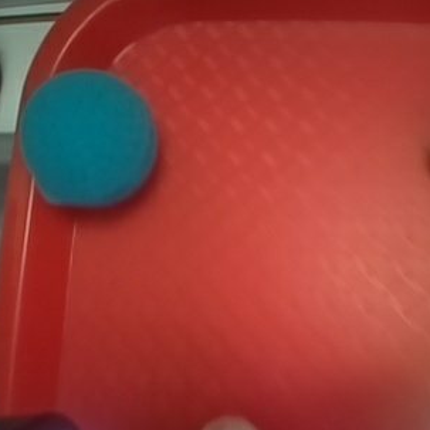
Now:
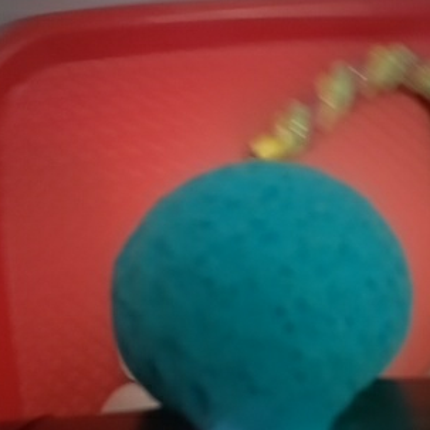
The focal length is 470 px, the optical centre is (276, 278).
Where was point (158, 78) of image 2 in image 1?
[318, 56]
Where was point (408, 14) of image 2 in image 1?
out of view
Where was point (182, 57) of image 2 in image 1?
[358, 29]
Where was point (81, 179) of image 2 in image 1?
[185, 187]
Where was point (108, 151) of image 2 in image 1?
[230, 151]
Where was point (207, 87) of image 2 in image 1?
[390, 76]
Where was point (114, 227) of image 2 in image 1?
[218, 264]
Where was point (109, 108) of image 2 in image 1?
[242, 91]
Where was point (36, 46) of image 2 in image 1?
out of view
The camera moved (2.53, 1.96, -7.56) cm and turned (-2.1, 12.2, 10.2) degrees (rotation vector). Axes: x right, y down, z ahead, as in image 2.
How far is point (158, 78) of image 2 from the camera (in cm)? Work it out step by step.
Match in image 1: (318, 56)
Lens distortion: small
Without the rotation = (318, 56) rotated by (2.1, -12.2, -10.2) degrees = (175, 37)
Parallax in y = 37 - 78 = -41 px
Pixels from centre = 37 - 278 = -241 px
Depth = (focal length * move down - pixels from centre * move ahead) / parallax = (470 * 1.96 - (-241) * (-7.56)) / (-41) = (921.2 - 1821.96) / (-41) = -900.76 / (-41) = 22.0 cm
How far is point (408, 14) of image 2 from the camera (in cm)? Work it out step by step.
Match in image 1: out of view, so can't triangulate
Estimated depth ~ 23.0 cm
